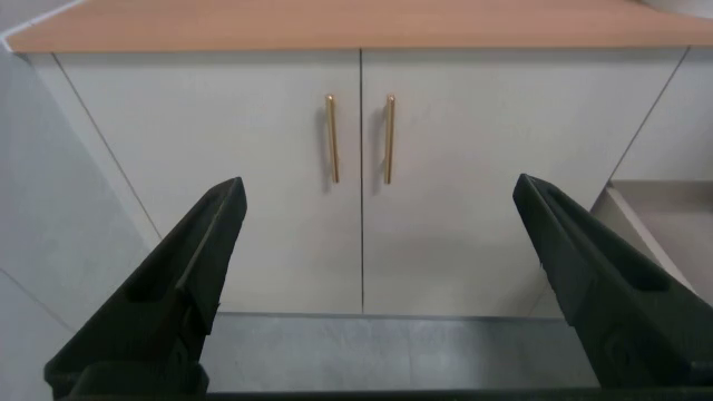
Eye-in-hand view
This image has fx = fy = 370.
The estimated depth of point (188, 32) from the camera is 45.4 cm.
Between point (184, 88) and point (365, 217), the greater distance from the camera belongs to point (365, 217).
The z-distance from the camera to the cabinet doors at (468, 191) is 62.6 cm.
